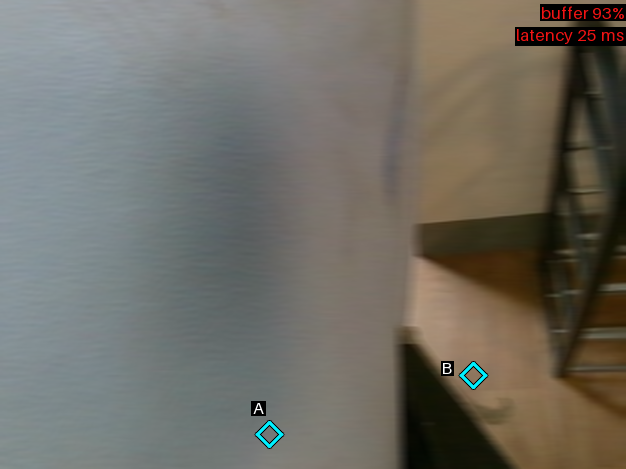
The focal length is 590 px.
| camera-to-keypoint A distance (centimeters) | 6.0 |
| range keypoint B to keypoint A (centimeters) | 72.8 |
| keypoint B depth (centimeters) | 74.0 |
